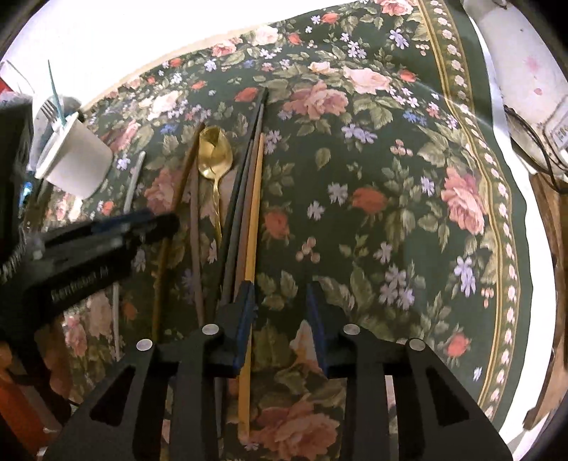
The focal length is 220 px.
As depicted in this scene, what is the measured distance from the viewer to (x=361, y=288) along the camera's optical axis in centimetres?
12.3

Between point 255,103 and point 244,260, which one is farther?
point 255,103

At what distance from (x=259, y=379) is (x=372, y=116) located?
0.733ft

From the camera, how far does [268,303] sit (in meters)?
0.131

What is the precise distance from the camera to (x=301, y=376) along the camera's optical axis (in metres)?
0.116

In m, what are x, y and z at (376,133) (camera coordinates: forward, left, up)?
(0.151, -0.080, 0.082)

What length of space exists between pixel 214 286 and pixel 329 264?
0.262 feet

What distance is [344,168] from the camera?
0.471 feet

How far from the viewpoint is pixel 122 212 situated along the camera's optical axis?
0.185m

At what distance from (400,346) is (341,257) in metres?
0.072

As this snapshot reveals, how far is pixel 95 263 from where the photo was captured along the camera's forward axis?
68mm

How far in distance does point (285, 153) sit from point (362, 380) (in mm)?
152

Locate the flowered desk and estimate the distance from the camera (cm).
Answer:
(391, 220), 12.9 cm

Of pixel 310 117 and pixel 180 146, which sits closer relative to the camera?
pixel 310 117

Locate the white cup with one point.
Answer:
[76,163]

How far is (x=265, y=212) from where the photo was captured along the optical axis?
0.486 ft

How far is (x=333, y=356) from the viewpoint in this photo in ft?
0.206

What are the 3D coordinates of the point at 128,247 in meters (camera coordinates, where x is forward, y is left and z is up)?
(0.093, 0.076, -0.006)
